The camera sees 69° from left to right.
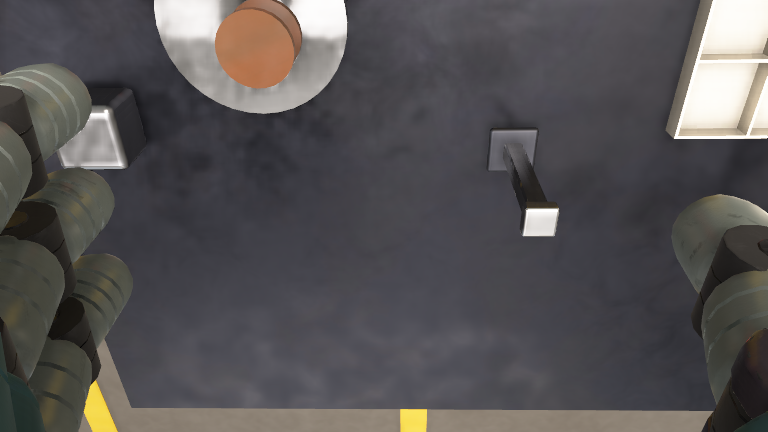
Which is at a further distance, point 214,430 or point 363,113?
point 214,430

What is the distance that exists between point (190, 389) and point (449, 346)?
0.387 metres

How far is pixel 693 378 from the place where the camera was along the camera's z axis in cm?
79.7

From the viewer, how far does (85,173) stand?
19.7cm

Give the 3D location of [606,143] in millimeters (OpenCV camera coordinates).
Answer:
(239, -78, 606)

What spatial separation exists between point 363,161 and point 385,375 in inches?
13.49

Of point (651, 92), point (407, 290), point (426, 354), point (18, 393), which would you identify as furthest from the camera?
point (426, 354)

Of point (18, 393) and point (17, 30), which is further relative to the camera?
point (17, 30)

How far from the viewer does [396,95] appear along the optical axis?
1.911ft

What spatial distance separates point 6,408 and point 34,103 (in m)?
0.113

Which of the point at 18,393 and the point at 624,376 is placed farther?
the point at 624,376

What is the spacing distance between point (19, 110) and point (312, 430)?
7.371 ft

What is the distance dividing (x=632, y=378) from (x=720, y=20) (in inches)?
19.49

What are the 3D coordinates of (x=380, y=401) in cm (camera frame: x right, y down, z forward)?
(-0.5, 27.5, 83.7)

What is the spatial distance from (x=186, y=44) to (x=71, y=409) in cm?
44.4

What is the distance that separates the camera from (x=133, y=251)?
697 millimetres

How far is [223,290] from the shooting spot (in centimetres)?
72.8

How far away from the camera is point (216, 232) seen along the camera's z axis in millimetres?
679

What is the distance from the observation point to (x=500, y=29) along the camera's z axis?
0.545m

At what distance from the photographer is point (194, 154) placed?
0.624 m

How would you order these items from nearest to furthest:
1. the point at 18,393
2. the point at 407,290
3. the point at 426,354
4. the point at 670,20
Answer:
1. the point at 18,393
2. the point at 670,20
3. the point at 407,290
4. the point at 426,354

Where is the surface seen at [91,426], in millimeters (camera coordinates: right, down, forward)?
(-1151, 828, 2218)

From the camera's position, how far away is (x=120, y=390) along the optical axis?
6.917 ft
